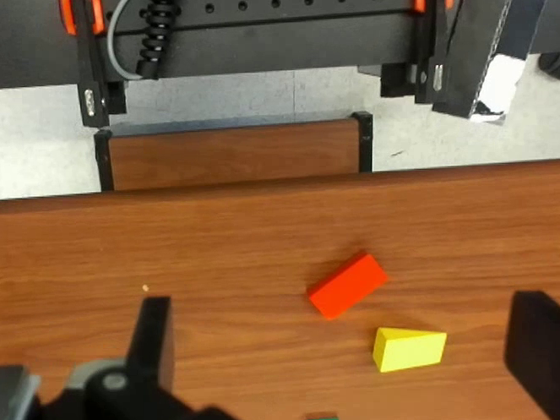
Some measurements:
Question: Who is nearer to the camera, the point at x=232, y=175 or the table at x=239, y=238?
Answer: the table at x=239, y=238

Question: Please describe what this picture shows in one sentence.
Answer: The picture shows a wooden surface with a few small coloured blocks on it, dark gripper parts at the lower edges, and black equipment above a pale floor in the background.

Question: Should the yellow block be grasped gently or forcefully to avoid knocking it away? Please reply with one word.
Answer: Gently

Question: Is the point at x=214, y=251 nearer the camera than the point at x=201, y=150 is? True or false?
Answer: true

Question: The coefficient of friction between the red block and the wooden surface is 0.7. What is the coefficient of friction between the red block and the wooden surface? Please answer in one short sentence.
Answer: The coefficient of friction is 0.7.

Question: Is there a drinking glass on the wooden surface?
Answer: No, there is no drinking glass on the wooden surface.

